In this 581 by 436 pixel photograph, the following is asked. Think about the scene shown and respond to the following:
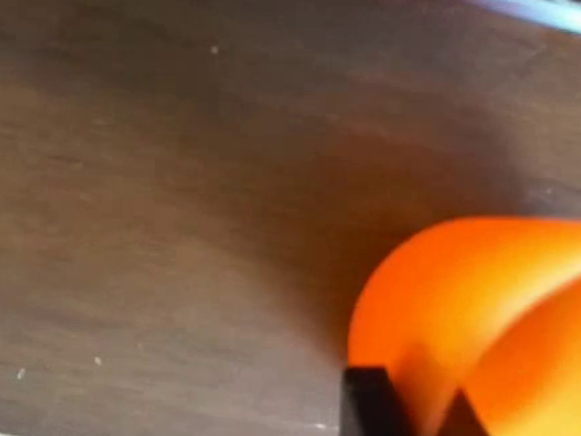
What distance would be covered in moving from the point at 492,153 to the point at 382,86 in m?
0.030

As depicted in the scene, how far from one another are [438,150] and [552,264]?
7.3cm

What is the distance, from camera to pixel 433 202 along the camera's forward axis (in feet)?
0.738

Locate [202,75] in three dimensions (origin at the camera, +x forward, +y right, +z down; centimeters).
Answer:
(20.8, -1.9, -2.9)

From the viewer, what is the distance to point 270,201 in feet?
0.712

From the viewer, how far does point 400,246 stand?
224mm

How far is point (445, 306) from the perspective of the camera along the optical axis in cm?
16.5

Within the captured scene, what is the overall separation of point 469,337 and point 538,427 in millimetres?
79

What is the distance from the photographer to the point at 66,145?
0.674ft

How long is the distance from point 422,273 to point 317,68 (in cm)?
5.1

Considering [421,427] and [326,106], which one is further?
[326,106]

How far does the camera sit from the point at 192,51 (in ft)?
0.677

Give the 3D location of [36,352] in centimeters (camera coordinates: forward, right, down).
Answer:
(21.4, -5.7, 3.0)

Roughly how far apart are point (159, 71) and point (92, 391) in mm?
73

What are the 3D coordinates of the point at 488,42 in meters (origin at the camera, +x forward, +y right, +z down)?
(0.219, 0.042, -0.037)

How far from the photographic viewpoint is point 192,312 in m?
0.219

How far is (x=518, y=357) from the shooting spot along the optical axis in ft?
0.725

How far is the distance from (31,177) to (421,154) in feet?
0.279

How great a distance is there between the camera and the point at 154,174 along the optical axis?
21.1 centimetres

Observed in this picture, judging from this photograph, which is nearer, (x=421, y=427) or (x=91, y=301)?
(x=421, y=427)

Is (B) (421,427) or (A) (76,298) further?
(A) (76,298)
